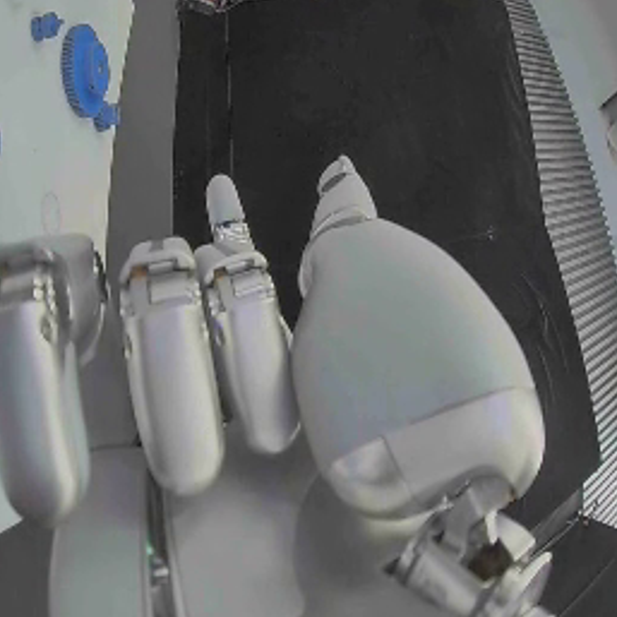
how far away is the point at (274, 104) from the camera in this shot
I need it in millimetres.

827 millimetres

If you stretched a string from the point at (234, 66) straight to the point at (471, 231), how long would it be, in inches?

34.2 inches

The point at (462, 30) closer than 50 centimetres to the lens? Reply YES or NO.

NO

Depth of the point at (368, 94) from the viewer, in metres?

0.891 metres

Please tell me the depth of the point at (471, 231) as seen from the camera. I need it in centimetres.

98.0 centimetres

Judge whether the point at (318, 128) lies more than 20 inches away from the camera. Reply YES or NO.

YES

